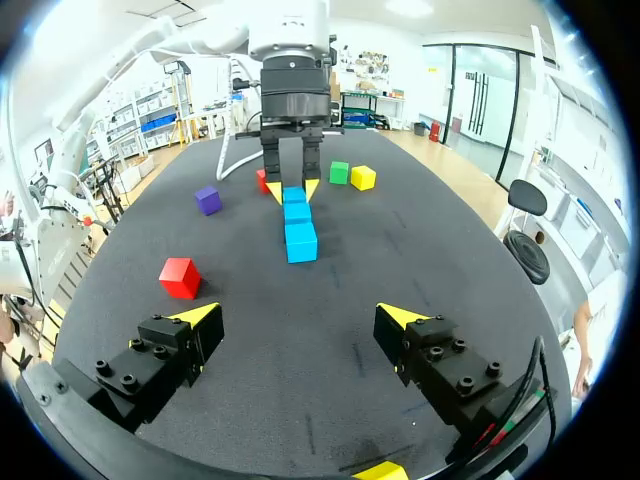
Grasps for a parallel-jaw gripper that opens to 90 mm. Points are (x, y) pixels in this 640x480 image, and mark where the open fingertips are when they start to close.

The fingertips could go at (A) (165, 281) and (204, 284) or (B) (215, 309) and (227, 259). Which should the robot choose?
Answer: A

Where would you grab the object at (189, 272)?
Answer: [[166, 304], [202, 263]]

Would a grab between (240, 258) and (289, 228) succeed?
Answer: No

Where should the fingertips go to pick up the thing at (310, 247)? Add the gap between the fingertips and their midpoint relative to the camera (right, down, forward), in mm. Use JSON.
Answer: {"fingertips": [[277, 250], [324, 244]], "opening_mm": 52, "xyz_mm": [-6, 17, 231]}

